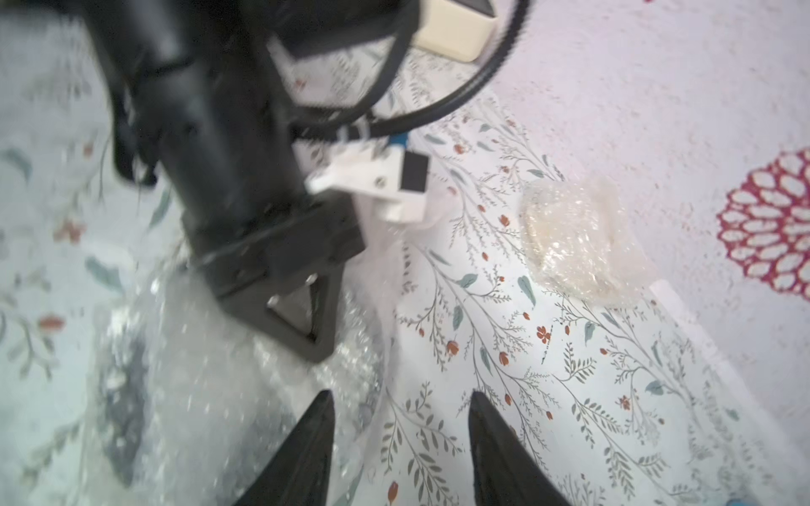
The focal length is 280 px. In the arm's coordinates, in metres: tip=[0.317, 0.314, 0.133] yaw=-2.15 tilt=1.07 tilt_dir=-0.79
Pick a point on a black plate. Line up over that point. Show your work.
Black plate: at (125, 378)
Where the gripper would land: (341, 425)
Error right in the picture ≈ -0.125 m
Error up in the picture ≈ 0.019 m
Picture right, in the arm's axes = (cos(yaw), sin(yaw)) = (cos(-2.15), sin(-2.15)) = (-0.547, -0.837)
Picture up, in the arm's axes = (-sin(yaw), cos(yaw)) = (0.837, -0.547)
Move = error right × picture right + error up × picture up = -0.125 × (-0.547, -0.837) + 0.019 × (0.837, -0.547) = (0.084, 0.094) m
New position = tip + move = (0.317, 0.314) + (0.084, 0.094) = (0.401, 0.408) m
Distance to move = √(0.084² + 0.094²) = 0.126 m
Lined up before the move (within 0.02 m)? 0.126 ≥ 0.02, so no
